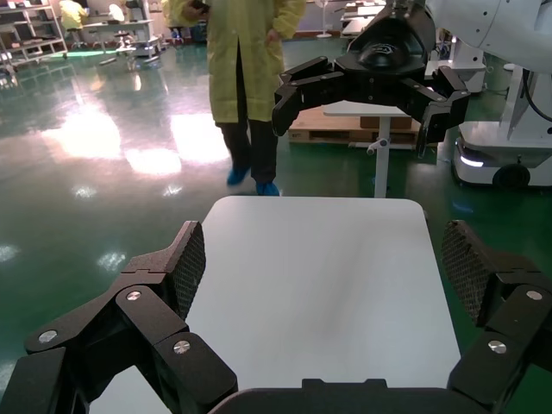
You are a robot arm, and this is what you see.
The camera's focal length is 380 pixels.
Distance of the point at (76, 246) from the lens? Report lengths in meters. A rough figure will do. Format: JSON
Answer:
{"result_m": 2.4}
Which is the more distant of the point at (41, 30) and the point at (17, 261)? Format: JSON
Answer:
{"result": "point at (41, 30)"}
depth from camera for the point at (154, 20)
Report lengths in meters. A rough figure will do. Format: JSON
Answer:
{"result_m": 6.9}
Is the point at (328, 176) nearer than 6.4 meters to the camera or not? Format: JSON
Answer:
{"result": true}
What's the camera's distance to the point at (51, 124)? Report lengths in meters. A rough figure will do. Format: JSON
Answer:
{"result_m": 4.1}
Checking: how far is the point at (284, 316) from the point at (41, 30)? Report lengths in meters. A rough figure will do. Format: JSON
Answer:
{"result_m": 8.1}
